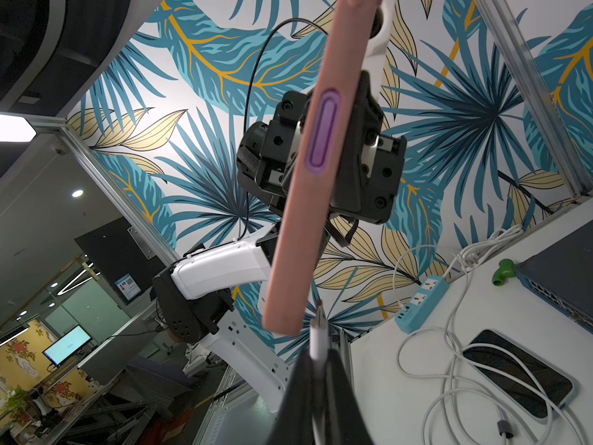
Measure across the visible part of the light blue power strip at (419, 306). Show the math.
Physical span: about 16.4 cm
Endpoints: (401, 330), (442, 278)
Span in pixels = sqrt((442 - 401)^2 + (330 - 278)^2) = 66 px
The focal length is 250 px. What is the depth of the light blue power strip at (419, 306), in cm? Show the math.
Distance from the camera = focal length * physical span / span in pixels = 250 * 16.4 / 66 = 62.1 cm
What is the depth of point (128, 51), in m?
0.622
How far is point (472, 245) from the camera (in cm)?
66.1
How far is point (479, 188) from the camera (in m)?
0.662
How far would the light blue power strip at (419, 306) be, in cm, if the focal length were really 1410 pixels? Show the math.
Distance from the camera = focal length * physical span / span in pixels = 1410 * 16.4 / 66 = 350.4 cm
